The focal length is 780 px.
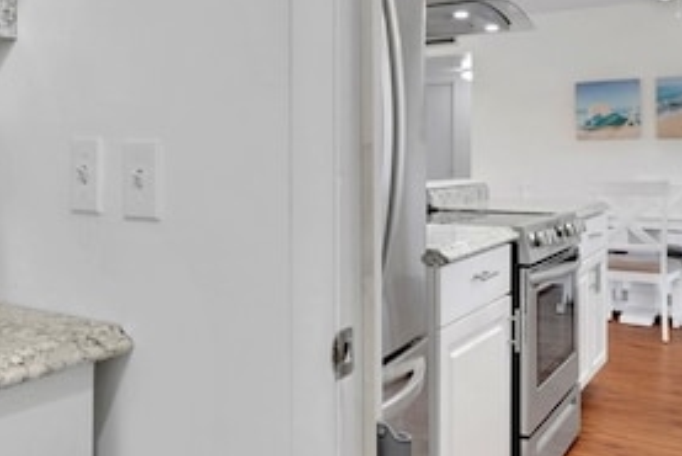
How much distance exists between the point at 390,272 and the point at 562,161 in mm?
5547

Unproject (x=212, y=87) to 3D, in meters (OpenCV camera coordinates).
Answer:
(-0.18, -0.19, 1.05)

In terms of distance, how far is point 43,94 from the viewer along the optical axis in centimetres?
122

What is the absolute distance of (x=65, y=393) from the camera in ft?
3.49

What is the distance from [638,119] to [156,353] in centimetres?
622

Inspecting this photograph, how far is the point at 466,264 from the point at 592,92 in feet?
16.6

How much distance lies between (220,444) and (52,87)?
61 cm

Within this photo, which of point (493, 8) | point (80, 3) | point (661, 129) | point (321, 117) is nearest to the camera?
point (321, 117)

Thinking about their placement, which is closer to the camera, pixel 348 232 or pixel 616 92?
pixel 348 232

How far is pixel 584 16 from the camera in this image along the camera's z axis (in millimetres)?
6733

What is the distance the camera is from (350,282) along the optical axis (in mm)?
1002

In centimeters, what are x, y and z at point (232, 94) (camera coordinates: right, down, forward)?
(-15, -18, 103)

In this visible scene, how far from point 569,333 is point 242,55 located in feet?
7.72

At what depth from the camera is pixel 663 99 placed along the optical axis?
6.51 meters

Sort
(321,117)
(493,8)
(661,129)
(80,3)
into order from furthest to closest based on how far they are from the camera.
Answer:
(661,129) → (493,8) → (80,3) → (321,117)

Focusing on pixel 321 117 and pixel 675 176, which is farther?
pixel 675 176

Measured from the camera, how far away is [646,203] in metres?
5.56

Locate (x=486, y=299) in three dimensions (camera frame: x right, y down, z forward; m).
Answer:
(0.42, 0.21, 2.35)

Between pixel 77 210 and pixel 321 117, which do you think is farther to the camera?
pixel 77 210

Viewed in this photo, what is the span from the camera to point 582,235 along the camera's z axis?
3.31 meters

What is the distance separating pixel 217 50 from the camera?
3.41ft

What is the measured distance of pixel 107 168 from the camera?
1145 millimetres

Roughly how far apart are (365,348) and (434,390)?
40.0 inches
